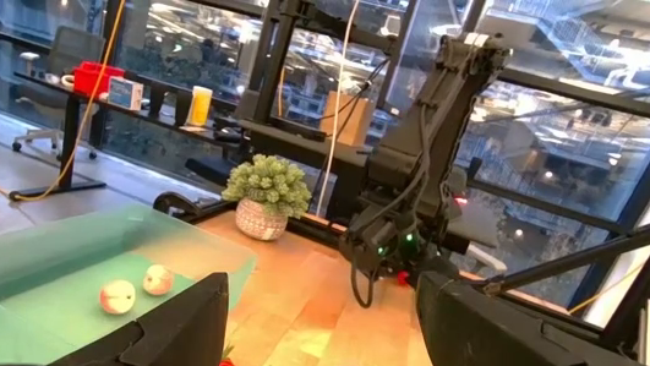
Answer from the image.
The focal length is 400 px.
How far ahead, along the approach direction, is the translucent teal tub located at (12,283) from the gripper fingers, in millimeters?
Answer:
236 millimeters
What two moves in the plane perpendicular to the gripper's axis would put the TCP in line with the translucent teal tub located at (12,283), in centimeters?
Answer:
left 27.0 centimeters and down 12.5 centimeters
